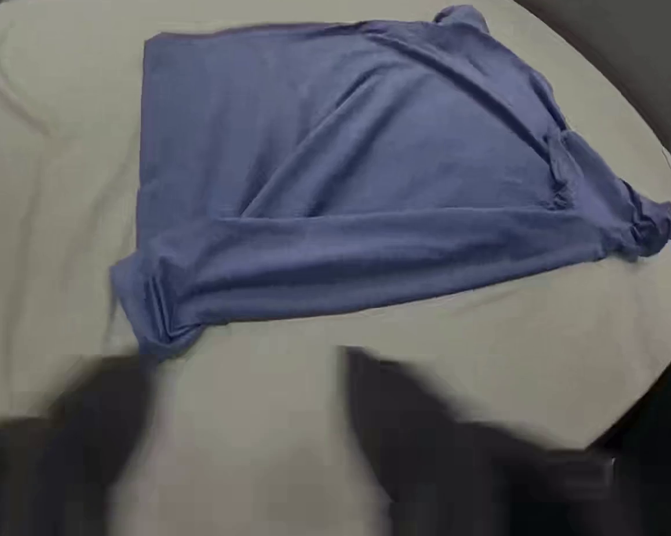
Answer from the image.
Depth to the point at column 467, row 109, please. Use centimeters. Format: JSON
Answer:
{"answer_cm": 38.9}
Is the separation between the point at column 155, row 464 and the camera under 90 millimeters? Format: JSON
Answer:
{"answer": false}
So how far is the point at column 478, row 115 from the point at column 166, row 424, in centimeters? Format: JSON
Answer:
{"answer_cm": 47.0}
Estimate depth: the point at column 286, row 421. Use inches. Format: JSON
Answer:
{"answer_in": 7.9}
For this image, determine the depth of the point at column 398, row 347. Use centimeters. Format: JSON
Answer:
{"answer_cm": 23.6}
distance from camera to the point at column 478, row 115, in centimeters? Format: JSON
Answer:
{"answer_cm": 38.8}
